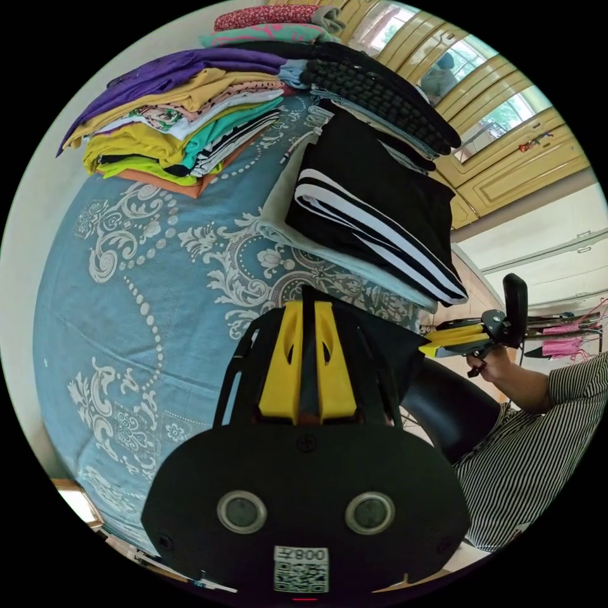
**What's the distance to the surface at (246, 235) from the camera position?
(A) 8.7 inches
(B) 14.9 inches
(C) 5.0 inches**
B

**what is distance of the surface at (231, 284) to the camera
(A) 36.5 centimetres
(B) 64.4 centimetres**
A

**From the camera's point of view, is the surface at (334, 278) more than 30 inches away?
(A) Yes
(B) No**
B

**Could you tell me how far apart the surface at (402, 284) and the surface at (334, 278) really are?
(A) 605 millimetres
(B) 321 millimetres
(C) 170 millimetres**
C

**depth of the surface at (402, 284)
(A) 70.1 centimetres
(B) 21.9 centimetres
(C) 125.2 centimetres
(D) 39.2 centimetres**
D

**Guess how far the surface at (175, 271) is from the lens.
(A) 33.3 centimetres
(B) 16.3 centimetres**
A

